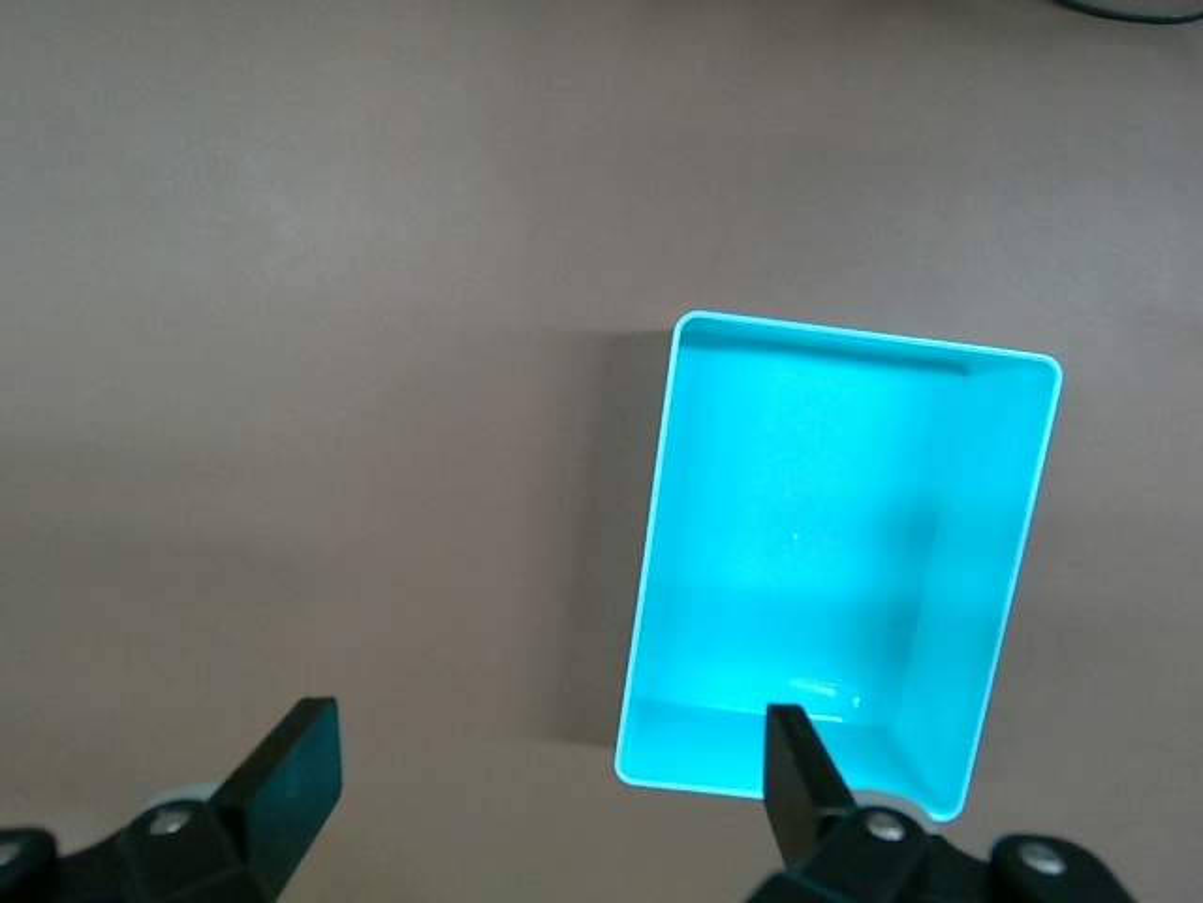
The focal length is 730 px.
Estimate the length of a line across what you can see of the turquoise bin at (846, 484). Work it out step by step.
Physical size ≈ 25.3 cm
Opposite edges: (646, 543), (1011, 593)
Size in the image = sqrt((1011 - 646)^2 + (593 - 543)^2) = 368 px
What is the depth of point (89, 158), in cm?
53.8
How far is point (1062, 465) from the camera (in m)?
0.558
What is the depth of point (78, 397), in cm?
56.5
